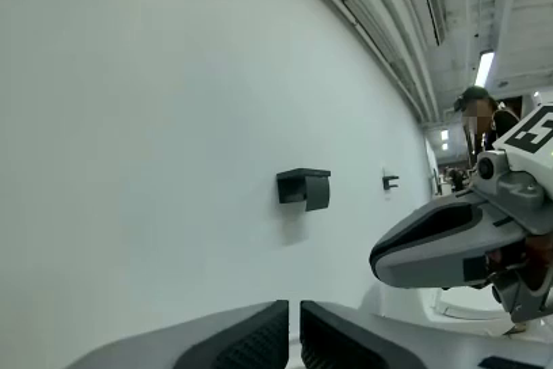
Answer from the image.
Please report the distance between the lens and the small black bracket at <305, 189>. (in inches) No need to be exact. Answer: It's roughly 24 inches from the lens.
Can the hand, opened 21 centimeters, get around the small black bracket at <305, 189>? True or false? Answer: true
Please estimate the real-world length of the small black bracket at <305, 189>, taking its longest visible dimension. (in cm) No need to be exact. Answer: It measures roughly 18 centimeters.
